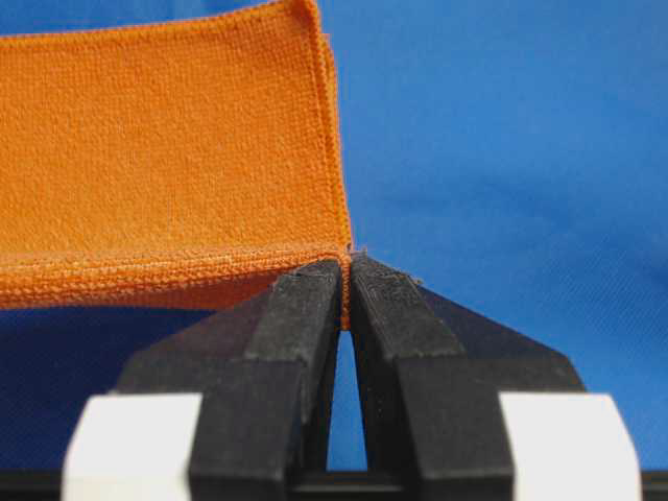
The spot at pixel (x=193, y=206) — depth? approximately 20.8 centimetres
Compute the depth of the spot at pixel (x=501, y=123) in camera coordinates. approximately 24.3 centimetres
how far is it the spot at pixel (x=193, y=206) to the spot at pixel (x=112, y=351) approximately 5.1 centimetres
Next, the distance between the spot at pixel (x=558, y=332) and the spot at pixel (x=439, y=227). approximately 5.3 centimetres
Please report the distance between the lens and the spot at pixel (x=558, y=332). approximately 22.2 centimetres
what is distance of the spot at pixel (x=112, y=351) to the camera approximately 20.1 centimetres
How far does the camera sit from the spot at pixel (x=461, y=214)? approximately 23.0 centimetres
